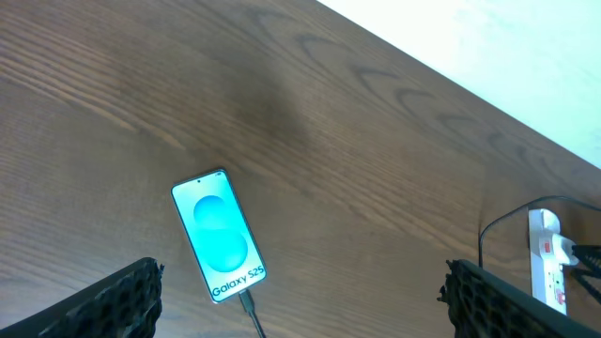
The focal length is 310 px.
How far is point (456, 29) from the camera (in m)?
0.527
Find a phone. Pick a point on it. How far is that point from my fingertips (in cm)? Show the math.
Where the fingertips would meet: at (299, 277), depth: about 9.5 cm
Phone: at (211, 215), depth: about 36.5 cm
Forward = object depth - fingertip depth = 36.5 - 9.5 = 27.0 cm
Right of the fingertips: about -10.8 cm
Down from the fingertips: about 2.1 cm
Distance = sqrt(forward^2 + right^2 + down^2) = sqrt(27.0^2 + (-10.8)^2 + 2.1^2) = 29.2 cm
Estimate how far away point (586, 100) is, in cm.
60.4
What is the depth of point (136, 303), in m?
0.086
